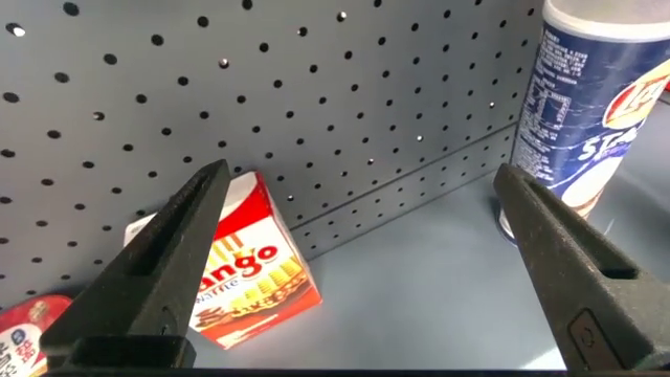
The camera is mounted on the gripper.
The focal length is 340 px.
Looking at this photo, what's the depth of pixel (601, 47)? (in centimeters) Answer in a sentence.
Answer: Along the camera's viewing axis, pixel (601, 47) is 16.1 cm out.
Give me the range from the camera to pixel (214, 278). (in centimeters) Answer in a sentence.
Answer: Pixel (214, 278) lies at roughly 23.2 cm from the camera.
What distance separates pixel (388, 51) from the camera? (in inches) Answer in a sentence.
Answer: Pixel (388, 51) sits 8.9 in from the camera.
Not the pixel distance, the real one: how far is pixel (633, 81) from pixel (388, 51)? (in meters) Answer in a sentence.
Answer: The segment joining pixel (633, 81) and pixel (388, 51) has a length of 0.132 m.
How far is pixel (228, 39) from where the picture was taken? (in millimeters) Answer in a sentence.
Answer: Relative to the camera, pixel (228, 39) sits at a depth of 182 mm.
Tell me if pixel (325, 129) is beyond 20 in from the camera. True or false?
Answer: False.
